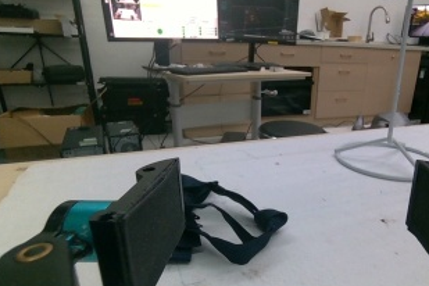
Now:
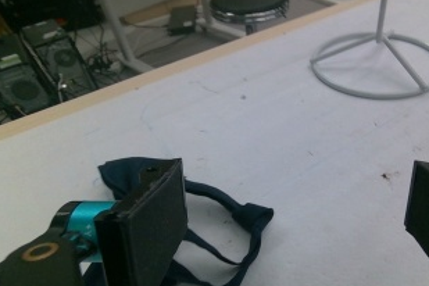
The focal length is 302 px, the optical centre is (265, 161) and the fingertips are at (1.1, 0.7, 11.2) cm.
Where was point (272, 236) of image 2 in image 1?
[281, 239]
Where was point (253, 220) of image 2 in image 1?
[269, 217]
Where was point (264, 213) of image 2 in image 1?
[279, 214]
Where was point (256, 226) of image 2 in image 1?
[271, 221]
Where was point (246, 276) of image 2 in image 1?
[256, 256]
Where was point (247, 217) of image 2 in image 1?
[264, 216]
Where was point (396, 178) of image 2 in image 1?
[392, 223]
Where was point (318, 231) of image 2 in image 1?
[321, 242]
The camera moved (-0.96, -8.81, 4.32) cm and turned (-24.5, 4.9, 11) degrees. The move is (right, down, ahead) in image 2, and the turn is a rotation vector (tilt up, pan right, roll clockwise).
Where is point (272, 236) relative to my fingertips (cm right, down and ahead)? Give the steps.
Same point in image 1: (281, 239)
Lens distortion: small
Corrected for the turn = (281, 239) rotated by (24.5, -4.9, -11) degrees = (257, 106)
Parallax in y = 106 - 236 = -130 px
Pixels from centre = 106 - 161 = -55 px
Depth = (focal length * move down - pixels from centre * move ahead) / parallax = (302 * (-8.81) - (-55) * 4.32) / (-130) = (-2660.62 - (-237.6)) / (-130) = -2423.02 / (-130) = 18.6 cm
Right of the camera = (x - centre x) * depth / focal length = (272 - 265) * 18.6 / 302 = 0.4 cm
Down from the camera = (y - centre y) * depth / focal length = (236 - 161) * 18.6 / 302 = 4.6 cm
From the fingertips = (right, down, depth) - fingertips = (0.4, 4.6, 18.6) - (1.1, 0.7, 11.2) = (-0.7, 3.9, 7.4) cm
If I closed now, would that point be between the fingertips? no
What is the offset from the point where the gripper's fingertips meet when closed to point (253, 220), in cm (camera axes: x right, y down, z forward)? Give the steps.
Same point in image 1: (269, 217)
Lens distortion: small
Corrected for the turn = (269, 217) rotated by (24.5, -4.9, -11) degrees = (241, 87)
Parallax in y = 87 - 220 = -133 px
Pixels from centre = 87 - 161 = -74 px
Depth = (focal length * move down - pixels from centre * move ahead) / parallax = (302 * (-8.81) - (-74) * 4.32) / (-133) = (-2660.62 - (-319.68)) / (-133) = -2340.94 / (-133) = 17.6 cm
Right of the camera = (x - centre x) * depth / focal length = (253 - 265) * 17.6 / 302 = -0.7 cm
Down from the camera = (y - centre y) * depth / focal length = (220 - 161) * 17.6 / 302 = 3.4 cm
From the fingertips = (right, down, depth) - fingertips = (-0.7, 3.4, 17.6) - (1.1, 0.7, 11.2) = (-1.8, 2.7, 6.4) cm
If I closed now, would that point be between the fingertips? no
